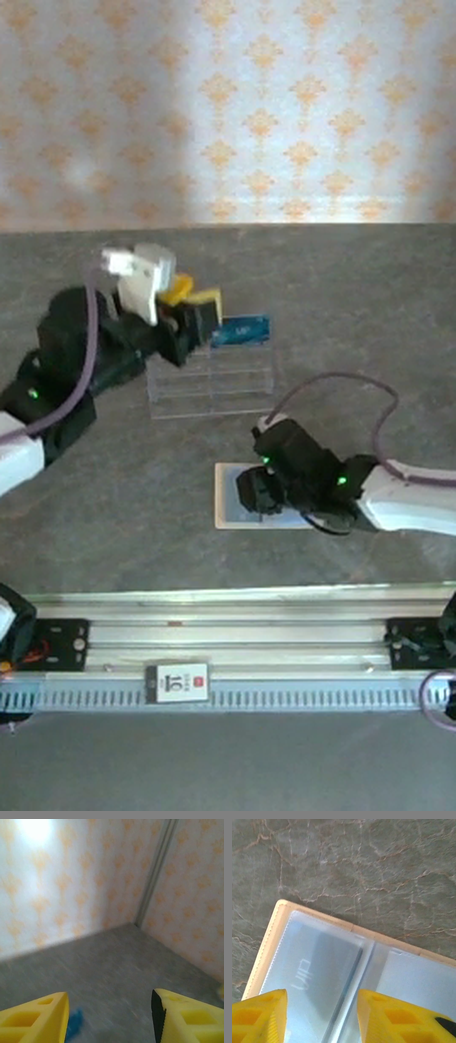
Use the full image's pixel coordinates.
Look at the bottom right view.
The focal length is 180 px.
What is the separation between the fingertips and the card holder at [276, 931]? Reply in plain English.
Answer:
About 64 mm straight-line.
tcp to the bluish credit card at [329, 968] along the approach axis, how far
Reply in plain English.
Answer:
About 29 mm along the axis.
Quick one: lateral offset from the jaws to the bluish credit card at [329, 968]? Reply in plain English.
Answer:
Roughly 5 mm to the right for the bluish credit card at [329, 968].
